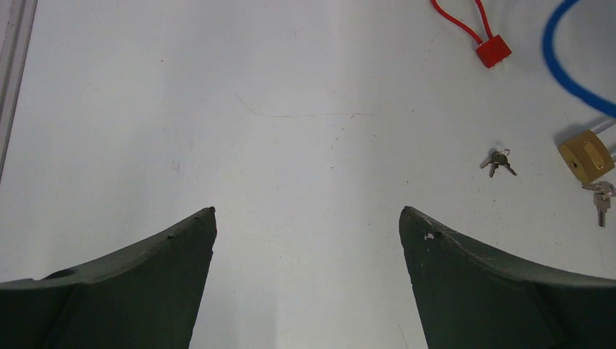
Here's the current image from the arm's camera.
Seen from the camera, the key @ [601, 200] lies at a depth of 0.387 meters.
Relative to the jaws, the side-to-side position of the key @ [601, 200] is 0.367 meters right.
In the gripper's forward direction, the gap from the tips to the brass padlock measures 0.184 meters.
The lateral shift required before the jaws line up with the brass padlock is 0.340 meters right.
